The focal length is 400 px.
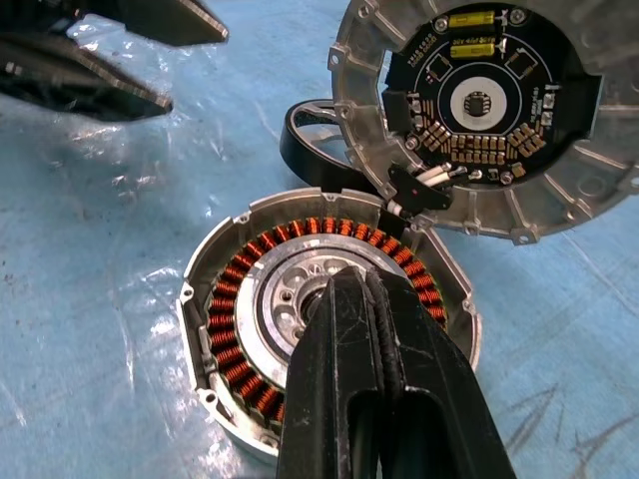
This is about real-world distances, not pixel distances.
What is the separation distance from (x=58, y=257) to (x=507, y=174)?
0.593ft

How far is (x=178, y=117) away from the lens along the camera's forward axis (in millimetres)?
233

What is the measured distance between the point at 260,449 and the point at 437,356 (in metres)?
0.06

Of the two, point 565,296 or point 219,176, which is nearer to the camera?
point 565,296

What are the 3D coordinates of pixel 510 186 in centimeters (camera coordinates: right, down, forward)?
(6.1, -1.7, 12.2)

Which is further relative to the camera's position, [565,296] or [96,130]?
[96,130]

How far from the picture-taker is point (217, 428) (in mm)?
131

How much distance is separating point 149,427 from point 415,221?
117mm

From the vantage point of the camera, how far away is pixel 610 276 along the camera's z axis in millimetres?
174

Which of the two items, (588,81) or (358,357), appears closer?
(358,357)

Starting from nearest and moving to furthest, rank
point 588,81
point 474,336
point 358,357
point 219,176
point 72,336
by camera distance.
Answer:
point 358,357 < point 588,81 < point 474,336 < point 72,336 < point 219,176

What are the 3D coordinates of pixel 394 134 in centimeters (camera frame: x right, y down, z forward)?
(2.7, -3.6, 13.4)

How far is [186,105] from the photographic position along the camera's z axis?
24.0 centimetres

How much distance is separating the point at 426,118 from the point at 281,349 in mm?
86

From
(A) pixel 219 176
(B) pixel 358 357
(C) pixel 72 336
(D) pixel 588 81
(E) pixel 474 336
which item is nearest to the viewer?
(B) pixel 358 357

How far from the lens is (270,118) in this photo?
0.780 feet

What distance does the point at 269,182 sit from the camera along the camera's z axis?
8.03 inches

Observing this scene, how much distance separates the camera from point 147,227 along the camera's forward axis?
0.18 m

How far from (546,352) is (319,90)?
7.84 inches

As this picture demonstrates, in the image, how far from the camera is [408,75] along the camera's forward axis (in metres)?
0.12

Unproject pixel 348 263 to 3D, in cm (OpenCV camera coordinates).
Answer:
(1.2, 0.8, 13.8)

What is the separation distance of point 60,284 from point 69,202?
0.159ft

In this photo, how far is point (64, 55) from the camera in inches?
5.26
